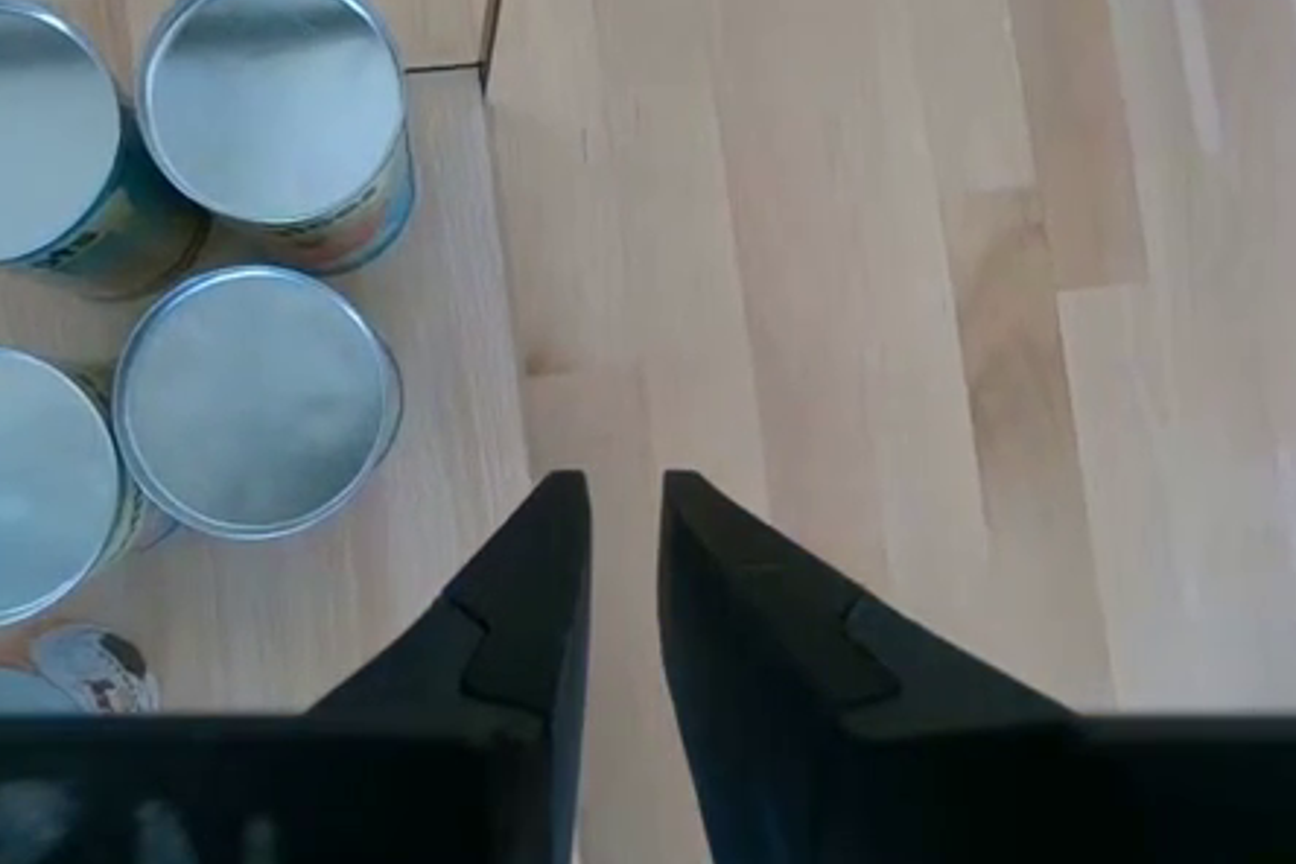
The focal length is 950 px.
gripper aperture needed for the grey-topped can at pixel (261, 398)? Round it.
7 cm

